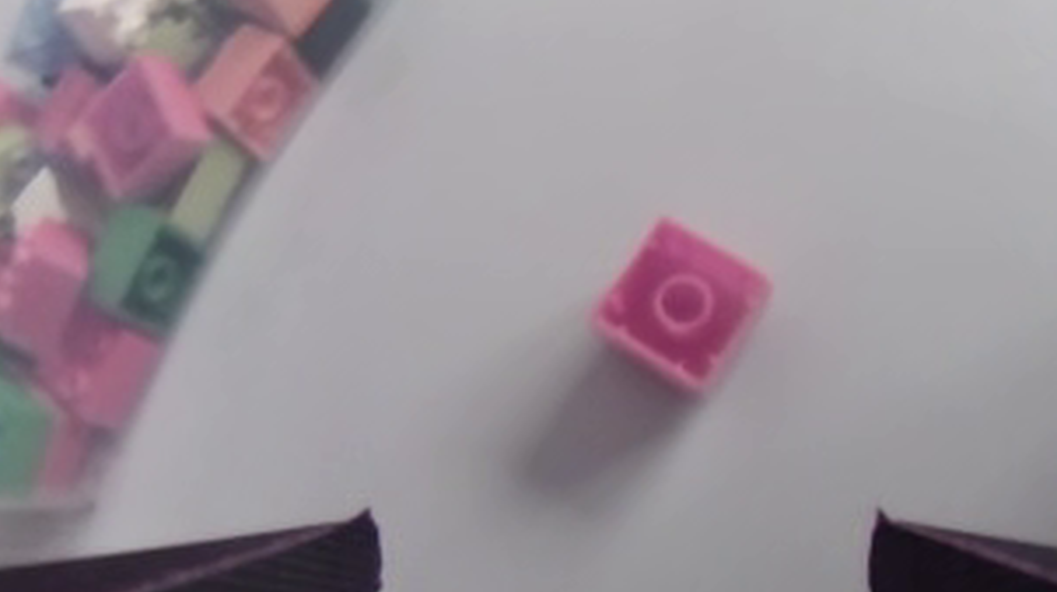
Not the length, the width: how wide is the pink duplo brick at x=680, y=306?
A) 5.5 cm B) 9.4 cm C) 16.2 cm D) 3.2 cm
D)
